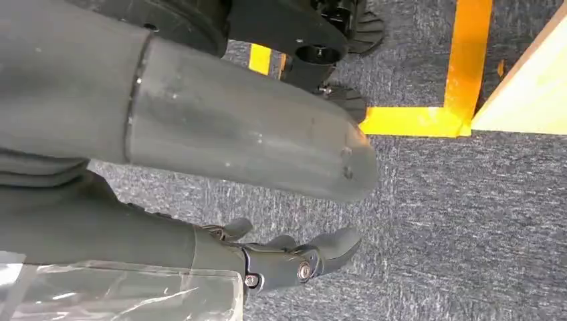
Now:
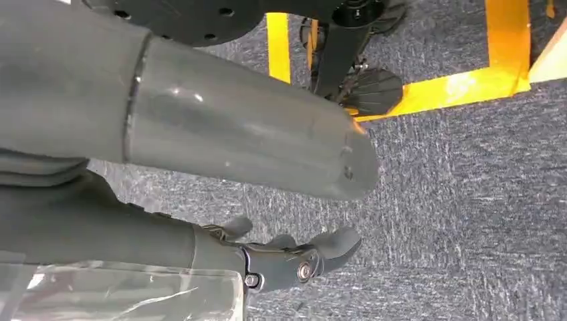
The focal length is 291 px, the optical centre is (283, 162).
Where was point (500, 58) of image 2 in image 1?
[452, 101]
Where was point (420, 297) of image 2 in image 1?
[345, 299]
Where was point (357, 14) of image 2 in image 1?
[319, 53]
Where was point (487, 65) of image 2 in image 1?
[442, 105]
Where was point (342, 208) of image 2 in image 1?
[292, 210]
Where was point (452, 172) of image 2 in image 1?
[393, 194]
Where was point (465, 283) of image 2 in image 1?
[385, 293]
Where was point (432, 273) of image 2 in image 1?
[360, 280]
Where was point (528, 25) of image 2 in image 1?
[481, 77]
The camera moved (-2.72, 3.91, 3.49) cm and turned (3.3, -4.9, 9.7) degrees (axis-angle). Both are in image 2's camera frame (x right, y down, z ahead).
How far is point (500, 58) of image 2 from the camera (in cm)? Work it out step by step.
Same point in image 1: (452, 101)
Lens distortion: small
Without the rotation = (452, 101) rotated by (-3.3, 4.9, -9.7) degrees = (472, 85)
Parallax in x = 472 - 500 = -28 px
Pixels from centre = 472 - 283 = 189 px
Depth = (focal length * move right - pixels from centre * move ahead) / parallax = (291 * (-2.72) - 189 * 3.49) / (-28) = (-791.52 - 659.61) / (-28) = -1451.13 / (-28) = 51.8 cm
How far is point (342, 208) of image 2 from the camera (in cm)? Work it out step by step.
Same point in image 1: (292, 210)
Lens distortion: small
Without the rotation = (292, 210) rotated by (-3.3, 4.9, -9.7) degrees = (327, 223)
Parallax in x = 327 - 342 = -15 px
Pixels from centre = 327 - 283 = 44 px
Depth = (focal length * move right - pixels from centre * move ahead) / parallax = (291 * (-2.72) - 44 * 3.49) / (-15) = (-791.52 - 153.56) / (-15) = -945.08 / (-15) = 63.0 cm
